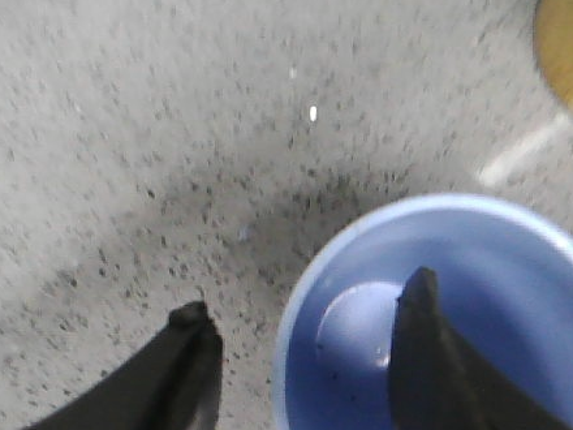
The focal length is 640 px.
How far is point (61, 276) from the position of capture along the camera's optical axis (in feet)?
0.792

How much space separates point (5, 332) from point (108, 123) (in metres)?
0.085

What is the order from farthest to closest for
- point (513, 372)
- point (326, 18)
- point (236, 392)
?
point (326, 18), point (236, 392), point (513, 372)

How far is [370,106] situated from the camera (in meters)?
0.251

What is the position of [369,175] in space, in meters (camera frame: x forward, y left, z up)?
(0.248, -0.032, 0.016)

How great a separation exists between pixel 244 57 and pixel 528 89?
11.4cm

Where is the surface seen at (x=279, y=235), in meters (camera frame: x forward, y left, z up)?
(0.244, 0.003, -0.008)

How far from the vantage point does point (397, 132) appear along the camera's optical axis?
0.250 metres

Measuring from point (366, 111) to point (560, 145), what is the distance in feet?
0.257

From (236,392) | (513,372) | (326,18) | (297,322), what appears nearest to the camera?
(297,322)

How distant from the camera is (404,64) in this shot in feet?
0.833

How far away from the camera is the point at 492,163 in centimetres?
24.8

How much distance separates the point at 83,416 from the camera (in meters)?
0.080

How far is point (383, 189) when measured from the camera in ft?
0.810

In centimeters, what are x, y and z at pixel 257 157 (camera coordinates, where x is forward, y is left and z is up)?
(24.8, 1.1, 2.3)

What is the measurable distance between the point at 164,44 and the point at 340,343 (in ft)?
0.441

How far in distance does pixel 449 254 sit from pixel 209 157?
11.3 cm

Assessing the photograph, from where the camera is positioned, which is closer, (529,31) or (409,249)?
(409,249)

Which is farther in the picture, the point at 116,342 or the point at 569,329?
the point at 116,342

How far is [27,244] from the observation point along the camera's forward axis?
24.3cm

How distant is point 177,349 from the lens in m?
0.100

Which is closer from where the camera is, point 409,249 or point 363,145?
point 409,249

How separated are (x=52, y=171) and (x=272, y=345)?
106mm
